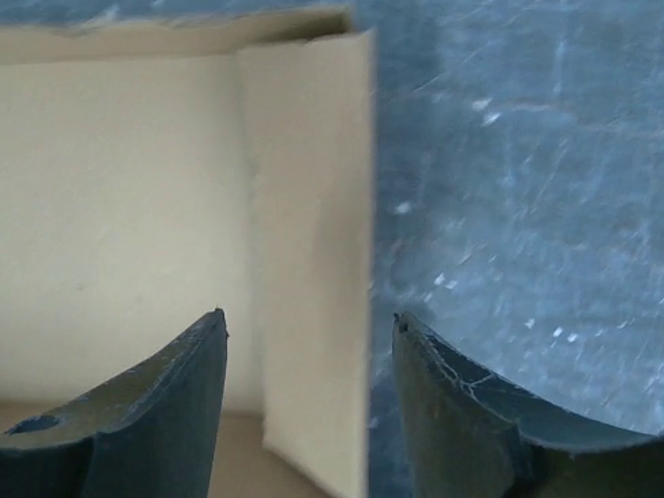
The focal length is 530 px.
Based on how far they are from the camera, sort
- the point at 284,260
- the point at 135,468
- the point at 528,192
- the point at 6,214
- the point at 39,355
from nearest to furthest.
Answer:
the point at 135,468
the point at 284,260
the point at 528,192
the point at 6,214
the point at 39,355

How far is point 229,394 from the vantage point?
272mm

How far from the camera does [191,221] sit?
0.248 meters

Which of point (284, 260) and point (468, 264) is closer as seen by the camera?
point (284, 260)

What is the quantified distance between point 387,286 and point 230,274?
7.5 cm

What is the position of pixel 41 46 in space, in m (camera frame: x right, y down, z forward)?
(-0.116, -0.081, 0.208)

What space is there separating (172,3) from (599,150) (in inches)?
7.47

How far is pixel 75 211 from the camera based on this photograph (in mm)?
252

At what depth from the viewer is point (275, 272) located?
215 millimetres

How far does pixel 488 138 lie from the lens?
22.7 centimetres

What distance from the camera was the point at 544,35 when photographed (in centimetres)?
21.4

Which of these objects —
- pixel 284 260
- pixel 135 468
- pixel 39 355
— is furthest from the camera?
pixel 39 355

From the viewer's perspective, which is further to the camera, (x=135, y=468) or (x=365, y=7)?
(x=365, y=7)

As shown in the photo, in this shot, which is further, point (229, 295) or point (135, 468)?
point (229, 295)

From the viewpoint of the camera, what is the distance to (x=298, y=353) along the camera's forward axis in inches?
8.52

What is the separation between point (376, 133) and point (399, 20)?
4.5cm

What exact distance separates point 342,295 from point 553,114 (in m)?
0.118

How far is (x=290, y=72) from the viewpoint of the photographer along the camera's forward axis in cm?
18.1

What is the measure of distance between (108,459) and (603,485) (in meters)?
0.052

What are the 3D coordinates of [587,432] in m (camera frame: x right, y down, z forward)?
(0.033, 0.024, 0.069)

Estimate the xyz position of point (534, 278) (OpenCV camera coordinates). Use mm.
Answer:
(92, 13, 242)

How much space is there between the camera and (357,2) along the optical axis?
0.216 m
